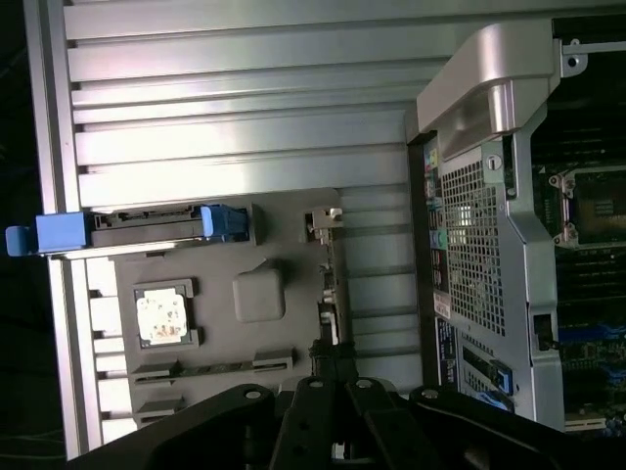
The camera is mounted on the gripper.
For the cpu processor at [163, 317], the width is 4.9 cm.
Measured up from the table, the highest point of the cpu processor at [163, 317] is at 2.2 cm.
